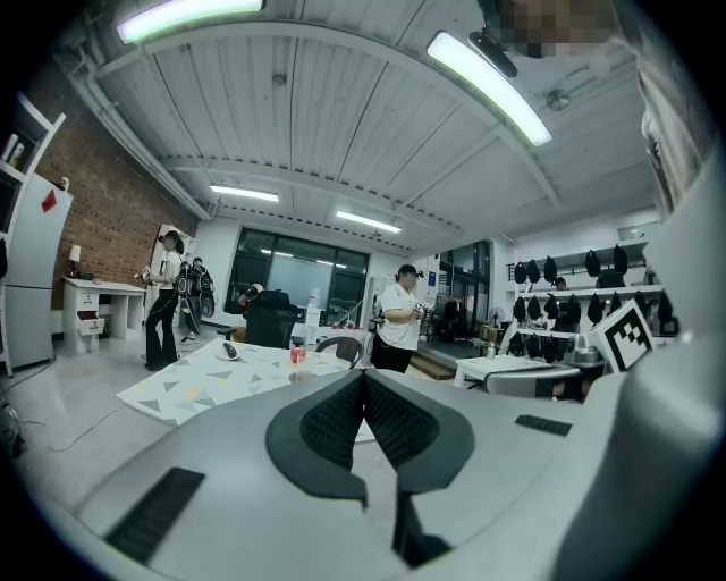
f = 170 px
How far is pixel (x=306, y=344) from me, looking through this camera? about 3.56 metres
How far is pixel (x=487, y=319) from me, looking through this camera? about 6.63 metres
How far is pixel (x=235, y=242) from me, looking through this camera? about 3.58 metres
